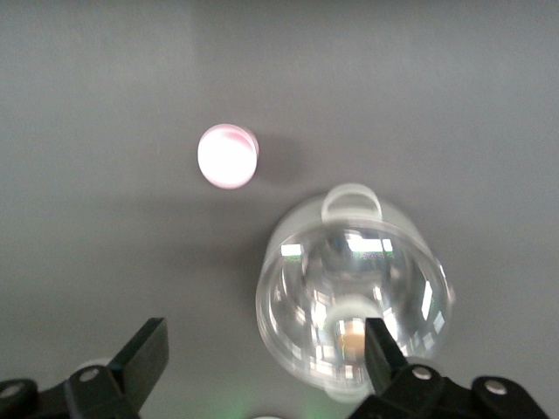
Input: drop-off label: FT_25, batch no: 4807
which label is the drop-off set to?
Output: FT_25
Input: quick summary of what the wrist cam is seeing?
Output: A clear, shiny rounded container with a pale loop handle and a small pinkish-white round item sit on a plain surface, with dark gripper fingers at the bottom edge.
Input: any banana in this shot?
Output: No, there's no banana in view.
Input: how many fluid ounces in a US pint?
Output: A US pint is 16 US fluid ounces.
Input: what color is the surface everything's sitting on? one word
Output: Gray
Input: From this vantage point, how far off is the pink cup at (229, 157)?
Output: about 446 millimeters
